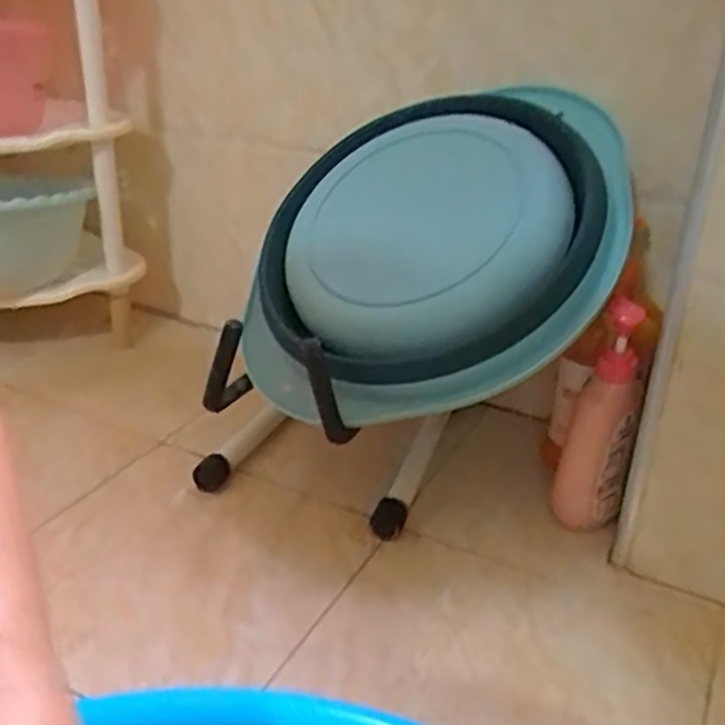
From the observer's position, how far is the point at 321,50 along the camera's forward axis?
34.16 inches

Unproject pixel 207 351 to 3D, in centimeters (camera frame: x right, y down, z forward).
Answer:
(-22.8, -1.6, 113.5)

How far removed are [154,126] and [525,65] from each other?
1.729 ft

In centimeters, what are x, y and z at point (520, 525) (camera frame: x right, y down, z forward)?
(16.0, 16.5, 78.0)

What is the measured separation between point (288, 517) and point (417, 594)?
167mm

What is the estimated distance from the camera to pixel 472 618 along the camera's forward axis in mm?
650

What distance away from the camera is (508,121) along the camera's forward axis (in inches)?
29.23

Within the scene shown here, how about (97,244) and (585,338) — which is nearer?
(585,338)

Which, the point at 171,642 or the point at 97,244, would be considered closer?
the point at 171,642

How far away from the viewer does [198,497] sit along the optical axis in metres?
0.79

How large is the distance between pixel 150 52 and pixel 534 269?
2.065ft

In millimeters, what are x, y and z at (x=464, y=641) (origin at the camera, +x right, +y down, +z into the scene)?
(83, 229, 634)

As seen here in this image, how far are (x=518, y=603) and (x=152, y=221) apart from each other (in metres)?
0.76

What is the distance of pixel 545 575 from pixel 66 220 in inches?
30.30

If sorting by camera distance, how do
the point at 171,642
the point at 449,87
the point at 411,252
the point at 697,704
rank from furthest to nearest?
1. the point at 449,87
2. the point at 411,252
3. the point at 171,642
4. the point at 697,704

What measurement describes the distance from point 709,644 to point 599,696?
4.82 inches

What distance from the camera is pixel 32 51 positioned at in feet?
3.01

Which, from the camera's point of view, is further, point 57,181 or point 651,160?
point 57,181

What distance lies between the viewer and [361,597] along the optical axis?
2.213 feet

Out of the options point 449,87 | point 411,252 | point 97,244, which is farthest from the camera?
point 97,244

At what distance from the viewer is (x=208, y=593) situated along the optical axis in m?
0.68

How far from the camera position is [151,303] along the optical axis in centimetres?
116.0

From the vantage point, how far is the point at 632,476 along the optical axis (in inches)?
27.11
